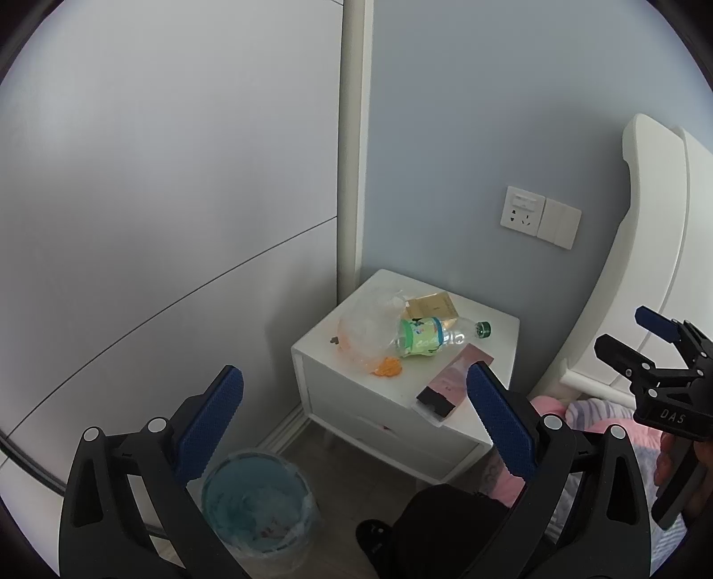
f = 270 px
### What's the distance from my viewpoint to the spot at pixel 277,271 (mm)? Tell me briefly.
Maybe 563 mm.

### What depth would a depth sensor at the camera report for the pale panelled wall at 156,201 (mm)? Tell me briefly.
It's roughly 286 mm from the lens.

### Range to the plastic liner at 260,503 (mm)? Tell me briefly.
510 mm.

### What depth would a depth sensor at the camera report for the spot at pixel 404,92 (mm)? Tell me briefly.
That's 486 mm.

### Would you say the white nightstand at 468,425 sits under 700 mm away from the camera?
yes

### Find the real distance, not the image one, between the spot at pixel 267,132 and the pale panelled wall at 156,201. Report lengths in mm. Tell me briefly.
Approximately 227 mm.

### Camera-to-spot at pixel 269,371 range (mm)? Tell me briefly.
Close to 649 mm.

